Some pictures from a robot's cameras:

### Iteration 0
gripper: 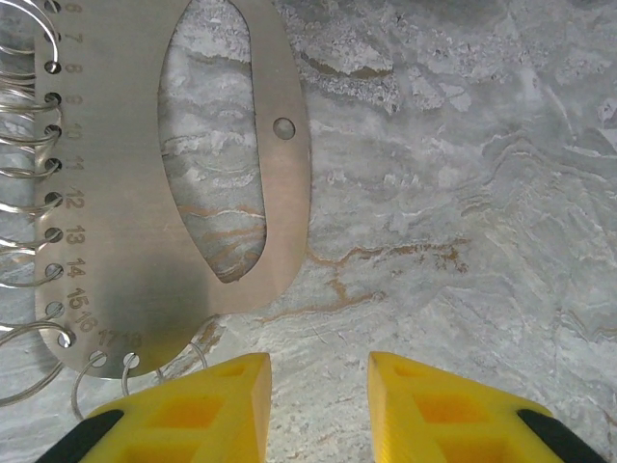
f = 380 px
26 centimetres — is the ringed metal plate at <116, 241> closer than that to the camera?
yes

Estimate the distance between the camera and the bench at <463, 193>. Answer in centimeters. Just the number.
15.8

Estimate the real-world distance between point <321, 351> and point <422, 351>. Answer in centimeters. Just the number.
4.0

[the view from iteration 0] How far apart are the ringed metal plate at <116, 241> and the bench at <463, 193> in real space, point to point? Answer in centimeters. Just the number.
13.1


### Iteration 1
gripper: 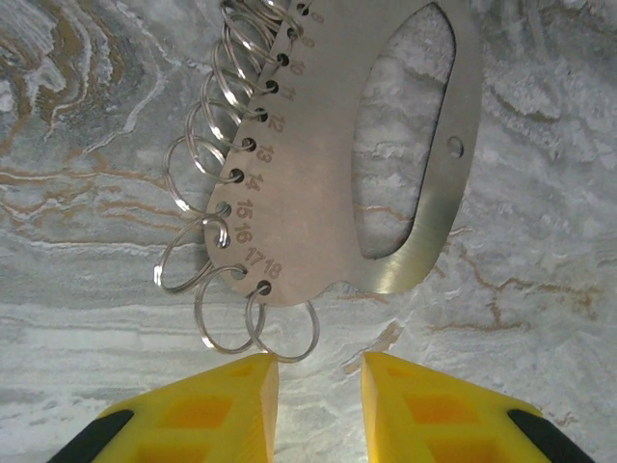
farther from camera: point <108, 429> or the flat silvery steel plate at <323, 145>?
flat silvery steel plate at <323, 145>

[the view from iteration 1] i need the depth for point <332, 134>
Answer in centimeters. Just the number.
12.3

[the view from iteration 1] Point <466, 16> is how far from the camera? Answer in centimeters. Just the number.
15.2

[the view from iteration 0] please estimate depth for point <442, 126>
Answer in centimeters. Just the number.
16.0

